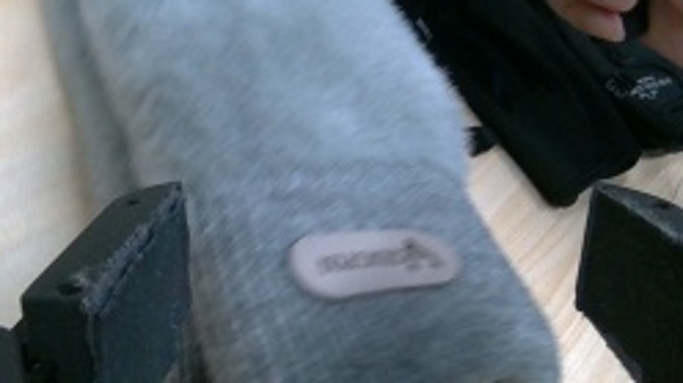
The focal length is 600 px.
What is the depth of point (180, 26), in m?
0.170
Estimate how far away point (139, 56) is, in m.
0.166
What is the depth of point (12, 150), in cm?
16.6
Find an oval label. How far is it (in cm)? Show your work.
Location: (373, 263)
Opposite edges: (293, 270), (452, 253)
Size in the image = √((452 − 293)² + (270 − 253)²) = 160 px
Actual size ≈ 3.5 cm
Distance from the camera = focal length × actual size ÷ size in the image = 600 × 3.5 ÷ 160 = 13.1 cm
